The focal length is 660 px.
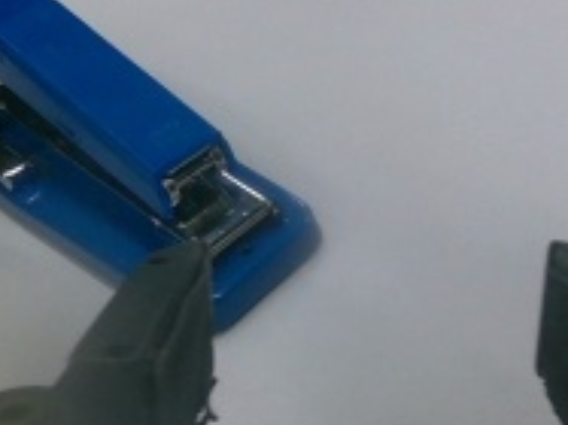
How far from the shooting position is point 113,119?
0.560 feet

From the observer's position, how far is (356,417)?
14.5cm

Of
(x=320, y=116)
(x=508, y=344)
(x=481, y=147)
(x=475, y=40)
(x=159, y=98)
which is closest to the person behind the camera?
(x=508, y=344)

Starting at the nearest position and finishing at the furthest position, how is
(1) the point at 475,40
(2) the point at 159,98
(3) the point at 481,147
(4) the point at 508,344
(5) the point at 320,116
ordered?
(4) the point at 508,344
(2) the point at 159,98
(3) the point at 481,147
(5) the point at 320,116
(1) the point at 475,40

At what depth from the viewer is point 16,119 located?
0.704ft

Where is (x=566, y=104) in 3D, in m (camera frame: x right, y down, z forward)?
(0.094, -0.036, 0.217)

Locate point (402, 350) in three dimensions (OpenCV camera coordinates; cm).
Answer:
(2.9, 3.3, 15.6)

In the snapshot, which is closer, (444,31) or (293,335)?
(293,335)

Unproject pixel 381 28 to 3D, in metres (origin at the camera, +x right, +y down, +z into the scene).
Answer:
(0.040, -0.074, 0.269)

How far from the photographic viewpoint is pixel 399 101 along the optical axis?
0.231 metres

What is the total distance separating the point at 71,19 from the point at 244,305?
94 mm

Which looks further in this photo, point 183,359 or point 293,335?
point 293,335

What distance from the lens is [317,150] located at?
0.715 feet

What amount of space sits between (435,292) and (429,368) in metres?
0.023

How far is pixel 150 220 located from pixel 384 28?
14.1cm

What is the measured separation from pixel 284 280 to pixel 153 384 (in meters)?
0.108

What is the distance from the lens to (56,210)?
0.197m

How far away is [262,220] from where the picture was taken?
17.5cm

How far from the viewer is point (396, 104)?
0.229 metres

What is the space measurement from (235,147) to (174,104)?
0.176 ft

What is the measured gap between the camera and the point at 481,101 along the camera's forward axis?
0.736 feet

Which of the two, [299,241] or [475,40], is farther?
[475,40]

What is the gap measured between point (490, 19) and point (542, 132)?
7.4 centimetres
